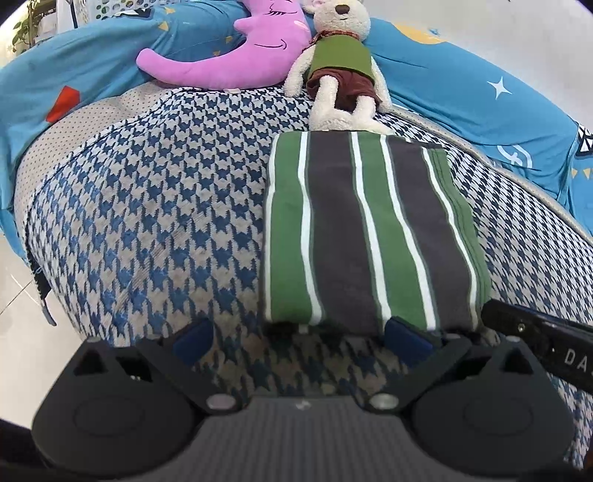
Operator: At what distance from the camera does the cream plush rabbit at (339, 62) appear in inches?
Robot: 13.6 inches
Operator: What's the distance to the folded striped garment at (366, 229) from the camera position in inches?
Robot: 7.7 inches
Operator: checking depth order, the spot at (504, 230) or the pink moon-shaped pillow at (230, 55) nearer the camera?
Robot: the spot at (504, 230)
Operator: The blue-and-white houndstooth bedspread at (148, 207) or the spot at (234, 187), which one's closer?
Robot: the blue-and-white houndstooth bedspread at (148, 207)
